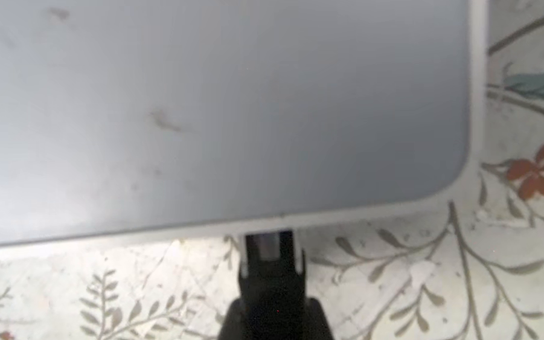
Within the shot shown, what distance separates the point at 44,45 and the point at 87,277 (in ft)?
0.24

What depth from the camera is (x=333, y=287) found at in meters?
0.12

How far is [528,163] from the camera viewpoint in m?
0.10

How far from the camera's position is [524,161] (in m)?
0.10

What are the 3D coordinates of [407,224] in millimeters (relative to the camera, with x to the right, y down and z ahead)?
(35, 12, 110)

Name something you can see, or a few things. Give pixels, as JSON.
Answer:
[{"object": "black plug", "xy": [270, 269]}, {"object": "switch", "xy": [125, 18]}]

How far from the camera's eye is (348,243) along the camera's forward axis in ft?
0.37

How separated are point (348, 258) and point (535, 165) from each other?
0.172 ft

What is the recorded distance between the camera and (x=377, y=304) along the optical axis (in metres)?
0.12

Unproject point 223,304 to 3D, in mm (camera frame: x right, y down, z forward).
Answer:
(-13, 33, 121)

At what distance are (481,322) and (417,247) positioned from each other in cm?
3.4

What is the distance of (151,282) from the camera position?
117mm

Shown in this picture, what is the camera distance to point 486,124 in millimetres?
96

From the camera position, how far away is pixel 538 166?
0.10 metres

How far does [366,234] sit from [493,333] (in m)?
0.05
